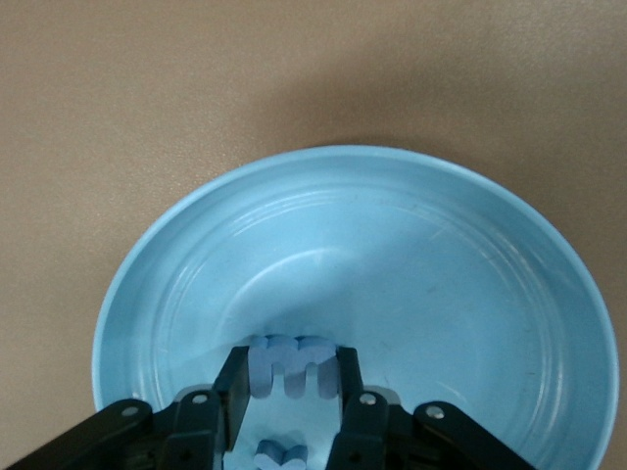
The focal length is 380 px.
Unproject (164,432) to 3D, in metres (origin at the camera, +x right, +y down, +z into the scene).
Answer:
(-0.044, 0.055, 0.108)

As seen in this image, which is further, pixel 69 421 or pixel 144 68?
pixel 69 421

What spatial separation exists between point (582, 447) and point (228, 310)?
0.151 metres

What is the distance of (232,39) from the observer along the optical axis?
14.1 cm

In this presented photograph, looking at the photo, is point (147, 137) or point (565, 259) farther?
point (147, 137)

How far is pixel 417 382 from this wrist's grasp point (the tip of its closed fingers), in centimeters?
5.5

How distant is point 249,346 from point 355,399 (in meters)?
0.057

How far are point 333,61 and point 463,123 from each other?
54 millimetres

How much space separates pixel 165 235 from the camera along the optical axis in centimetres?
13.8

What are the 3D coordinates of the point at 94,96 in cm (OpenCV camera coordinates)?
(-8.8, -5.6, 14.9)

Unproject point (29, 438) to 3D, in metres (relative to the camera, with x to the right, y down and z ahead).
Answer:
(-0.145, 0.101, 0.191)

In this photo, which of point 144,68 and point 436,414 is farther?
point 144,68

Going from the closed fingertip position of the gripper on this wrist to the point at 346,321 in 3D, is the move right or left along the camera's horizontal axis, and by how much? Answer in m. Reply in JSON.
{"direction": "right", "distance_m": 0.023}

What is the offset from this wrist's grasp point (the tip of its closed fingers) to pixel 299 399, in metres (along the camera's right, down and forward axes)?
(0.003, 0.010, 0.005)

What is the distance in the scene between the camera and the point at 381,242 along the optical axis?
0.498ft

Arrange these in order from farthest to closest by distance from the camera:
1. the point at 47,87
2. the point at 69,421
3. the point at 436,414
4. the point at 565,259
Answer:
the point at 69,421
the point at 47,87
the point at 565,259
the point at 436,414

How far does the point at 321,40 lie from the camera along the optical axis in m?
0.139

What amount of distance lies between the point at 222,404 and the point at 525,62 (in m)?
0.159

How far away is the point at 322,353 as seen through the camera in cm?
15.2

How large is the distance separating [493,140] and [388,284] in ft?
0.226

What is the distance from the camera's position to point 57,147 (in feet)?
0.506

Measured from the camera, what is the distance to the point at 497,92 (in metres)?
0.140

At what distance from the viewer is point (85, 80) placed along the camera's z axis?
14.7 centimetres

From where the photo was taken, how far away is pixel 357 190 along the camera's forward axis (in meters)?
0.143

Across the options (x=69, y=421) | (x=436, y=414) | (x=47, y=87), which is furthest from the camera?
(x=69, y=421)

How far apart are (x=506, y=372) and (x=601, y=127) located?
0.104 meters

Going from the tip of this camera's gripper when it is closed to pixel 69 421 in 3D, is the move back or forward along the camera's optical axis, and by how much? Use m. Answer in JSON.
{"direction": "forward", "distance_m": 0.023}
